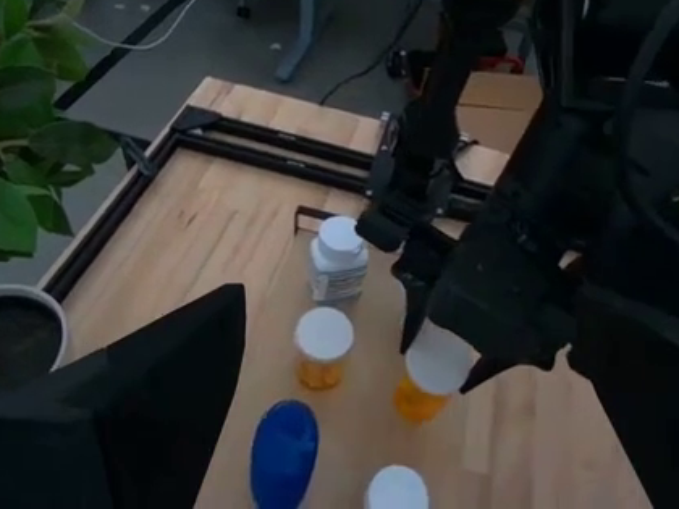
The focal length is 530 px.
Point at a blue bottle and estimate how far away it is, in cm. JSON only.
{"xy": [285, 443], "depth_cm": 32.1}
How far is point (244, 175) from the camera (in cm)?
80.0
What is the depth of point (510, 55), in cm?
244.3
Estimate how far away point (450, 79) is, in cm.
57.8
